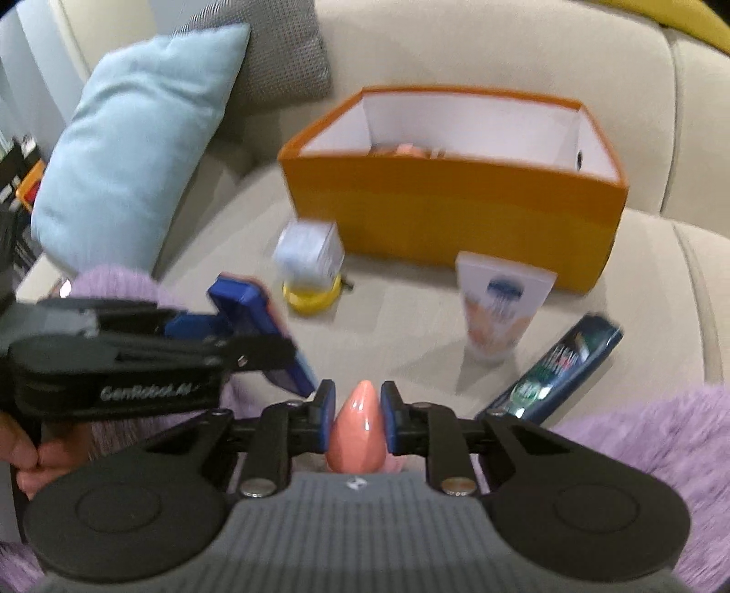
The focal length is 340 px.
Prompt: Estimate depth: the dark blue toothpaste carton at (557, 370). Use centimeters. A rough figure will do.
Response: 21 centimeters.

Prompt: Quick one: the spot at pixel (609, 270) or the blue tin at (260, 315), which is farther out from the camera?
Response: The spot at pixel (609, 270).

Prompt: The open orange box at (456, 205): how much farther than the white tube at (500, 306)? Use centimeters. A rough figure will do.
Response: 6 centimeters.

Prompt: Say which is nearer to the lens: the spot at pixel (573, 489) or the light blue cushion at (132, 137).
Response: The spot at pixel (573, 489).

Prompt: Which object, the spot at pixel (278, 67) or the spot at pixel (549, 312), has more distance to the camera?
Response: The spot at pixel (278, 67).

